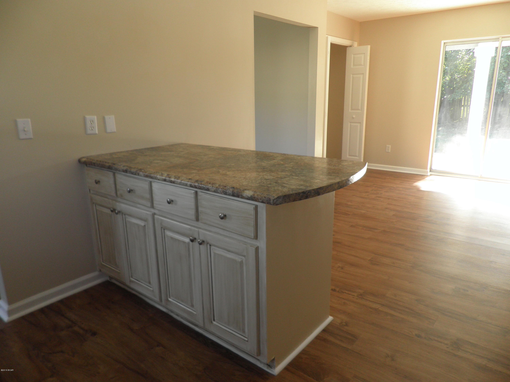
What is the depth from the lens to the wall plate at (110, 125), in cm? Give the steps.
Edges: (109, 115), (111, 132)
Physical span parallel to the image plane: about 11.7 cm
Span in the image = sqrt((111 - 109)^2 + (132 - 115)^2) = 17 px
Focal length: about 350 px
Distance = focal length * physical span / span in the image = 350 * 11.7 / 17 = 240.9 cm
